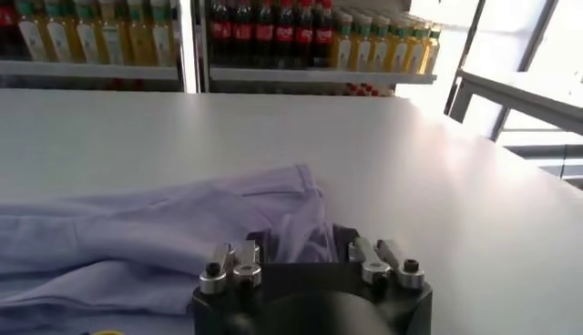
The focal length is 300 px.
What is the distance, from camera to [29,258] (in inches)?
7.73

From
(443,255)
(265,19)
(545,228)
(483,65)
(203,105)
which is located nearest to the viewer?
(443,255)

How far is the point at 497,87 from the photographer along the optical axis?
2.934 ft

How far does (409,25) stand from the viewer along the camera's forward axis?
1.117m

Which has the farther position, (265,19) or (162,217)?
(265,19)

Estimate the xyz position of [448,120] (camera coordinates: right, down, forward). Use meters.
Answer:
(0.279, -0.087, 0.537)

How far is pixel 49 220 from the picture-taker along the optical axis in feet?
0.724

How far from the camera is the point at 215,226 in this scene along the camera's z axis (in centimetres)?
25.8

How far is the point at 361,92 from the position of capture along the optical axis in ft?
4.398

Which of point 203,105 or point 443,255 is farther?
point 203,105

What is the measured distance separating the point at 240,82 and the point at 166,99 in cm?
83.4

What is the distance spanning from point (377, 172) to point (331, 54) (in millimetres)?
884

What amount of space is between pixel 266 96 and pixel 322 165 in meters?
0.260

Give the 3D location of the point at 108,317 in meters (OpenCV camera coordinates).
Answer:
(-0.127, 0.101, 0.202)

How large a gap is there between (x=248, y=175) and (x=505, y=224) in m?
0.256

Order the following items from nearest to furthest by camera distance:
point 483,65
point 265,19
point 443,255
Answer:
1. point 443,255
2. point 265,19
3. point 483,65

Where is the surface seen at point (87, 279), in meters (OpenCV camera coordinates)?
(-0.148, 0.079, 0.212)

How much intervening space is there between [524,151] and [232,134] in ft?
9.194

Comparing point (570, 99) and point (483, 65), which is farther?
point (483, 65)

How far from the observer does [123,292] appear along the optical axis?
21.3 cm

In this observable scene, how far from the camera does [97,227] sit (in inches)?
8.55

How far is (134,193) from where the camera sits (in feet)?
0.877

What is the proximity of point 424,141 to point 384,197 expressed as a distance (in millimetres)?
182
